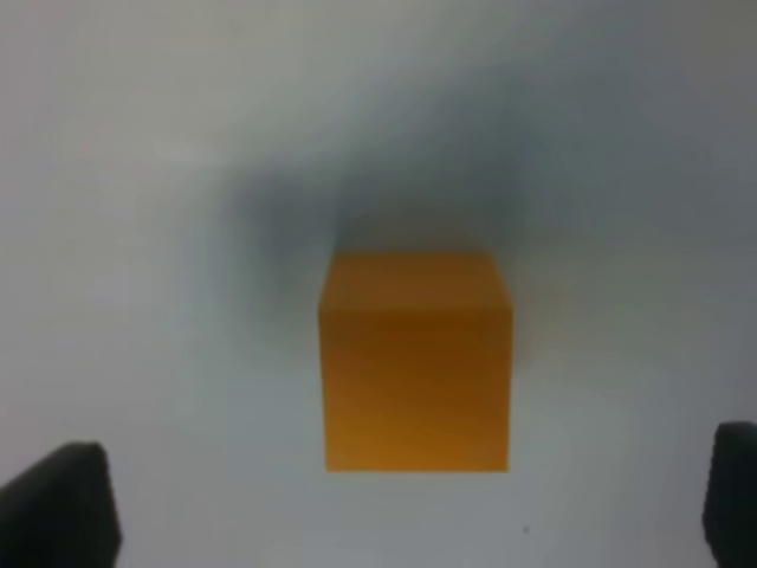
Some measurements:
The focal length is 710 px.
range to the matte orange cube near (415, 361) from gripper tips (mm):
32
